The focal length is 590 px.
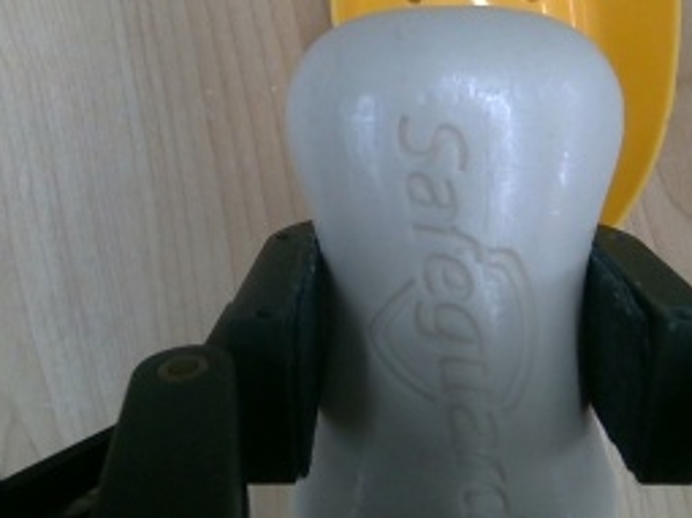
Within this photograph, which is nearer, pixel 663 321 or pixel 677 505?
pixel 663 321

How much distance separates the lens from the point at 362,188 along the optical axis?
76 millimetres

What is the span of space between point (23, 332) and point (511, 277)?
0.170m

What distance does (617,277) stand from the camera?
78 millimetres

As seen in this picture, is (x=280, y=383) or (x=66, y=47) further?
(x=66, y=47)

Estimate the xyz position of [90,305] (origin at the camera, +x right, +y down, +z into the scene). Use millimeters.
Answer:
(-78, 14, 190)

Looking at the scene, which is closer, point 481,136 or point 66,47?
point 481,136

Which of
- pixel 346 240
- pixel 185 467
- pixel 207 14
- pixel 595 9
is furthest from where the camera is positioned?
pixel 207 14

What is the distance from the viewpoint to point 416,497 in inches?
2.99

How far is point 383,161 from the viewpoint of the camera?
7.4 centimetres

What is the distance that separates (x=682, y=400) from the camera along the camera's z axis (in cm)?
6.9

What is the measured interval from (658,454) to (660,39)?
10.9 centimetres

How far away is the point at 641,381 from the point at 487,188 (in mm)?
31

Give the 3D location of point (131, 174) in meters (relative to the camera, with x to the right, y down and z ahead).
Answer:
(-0.065, -0.026, 0.186)

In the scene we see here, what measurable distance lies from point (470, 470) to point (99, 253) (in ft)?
0.490

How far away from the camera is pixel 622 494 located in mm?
184

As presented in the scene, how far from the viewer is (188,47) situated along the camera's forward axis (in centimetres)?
18.3

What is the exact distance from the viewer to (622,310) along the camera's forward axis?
0.075m

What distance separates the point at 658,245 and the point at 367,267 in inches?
5.45

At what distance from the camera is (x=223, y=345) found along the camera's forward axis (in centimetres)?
7.3

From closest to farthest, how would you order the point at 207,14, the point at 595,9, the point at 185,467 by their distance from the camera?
1. the point at 185,467
2. the point at 595,9
3. the point at 207,14

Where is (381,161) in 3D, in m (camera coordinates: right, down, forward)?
(0.005, -0.012, 0.074)

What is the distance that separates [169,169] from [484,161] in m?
0.135
